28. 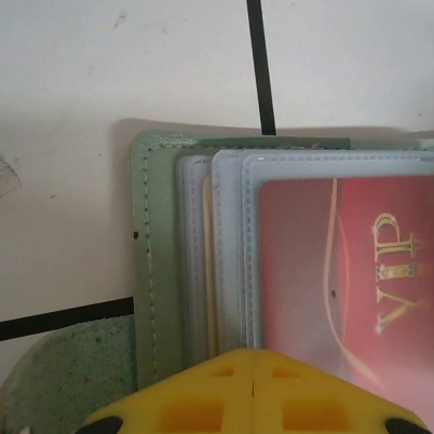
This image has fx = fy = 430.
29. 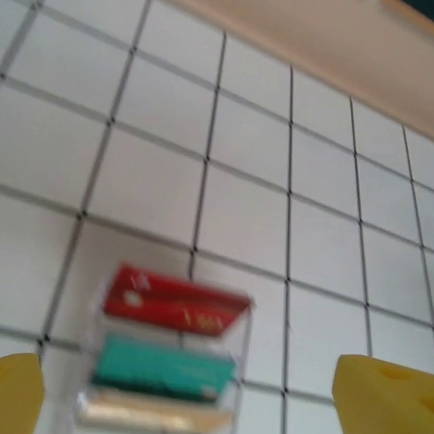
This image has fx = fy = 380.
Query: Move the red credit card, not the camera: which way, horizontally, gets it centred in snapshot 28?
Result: Left.
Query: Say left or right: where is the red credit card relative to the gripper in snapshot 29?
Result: Left.
